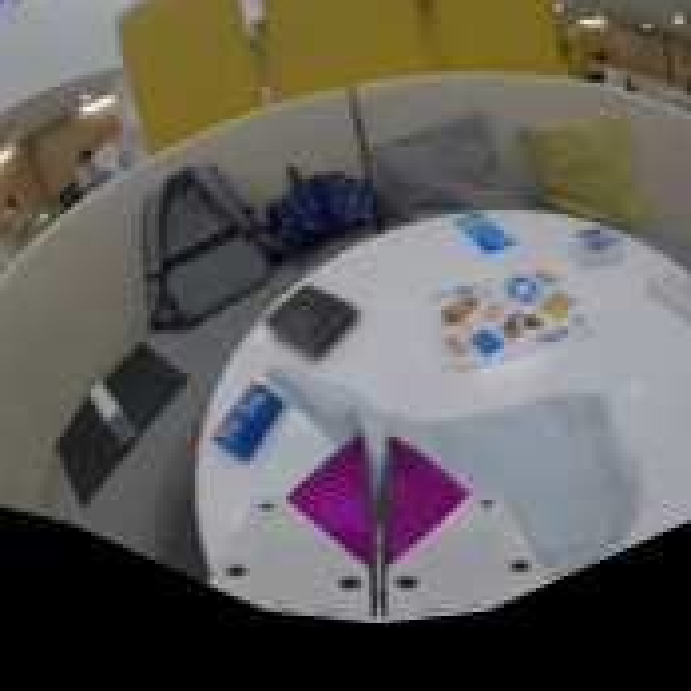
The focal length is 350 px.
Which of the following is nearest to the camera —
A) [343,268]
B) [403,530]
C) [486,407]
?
[403,530]

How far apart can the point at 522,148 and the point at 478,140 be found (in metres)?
0.18

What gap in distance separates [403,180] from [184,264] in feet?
2.41

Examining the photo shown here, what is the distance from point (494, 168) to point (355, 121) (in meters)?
0.51

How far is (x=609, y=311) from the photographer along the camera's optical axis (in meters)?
0.39

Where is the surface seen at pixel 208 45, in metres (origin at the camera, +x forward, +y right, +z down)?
(0.818, -0.545, -1.057)

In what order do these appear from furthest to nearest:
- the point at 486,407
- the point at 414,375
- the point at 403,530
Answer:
1. the point at 414,375
2. the point at 486,407
3. the point at 403,530

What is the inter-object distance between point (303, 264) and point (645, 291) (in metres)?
0.93

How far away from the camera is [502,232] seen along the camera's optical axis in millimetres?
556

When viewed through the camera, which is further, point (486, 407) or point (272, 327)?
point (272, 327)

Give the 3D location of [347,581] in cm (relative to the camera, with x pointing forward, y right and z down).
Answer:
(7.3, -0.1, 6.0)

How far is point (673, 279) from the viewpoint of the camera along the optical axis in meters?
0.35

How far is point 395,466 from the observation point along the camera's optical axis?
122 millimetres

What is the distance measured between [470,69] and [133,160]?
6500 millimetres

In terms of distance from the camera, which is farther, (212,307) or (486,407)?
(212,307)

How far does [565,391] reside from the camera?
0.34 metres

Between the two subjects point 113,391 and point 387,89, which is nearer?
point 113,391

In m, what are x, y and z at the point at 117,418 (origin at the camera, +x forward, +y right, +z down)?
(0.773, -0.622, 0.215)

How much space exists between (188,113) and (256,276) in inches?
29.43

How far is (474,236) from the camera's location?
565mm

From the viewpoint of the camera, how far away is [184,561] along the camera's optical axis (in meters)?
0.52

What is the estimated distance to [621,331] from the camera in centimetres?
35.8

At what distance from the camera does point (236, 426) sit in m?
0.39
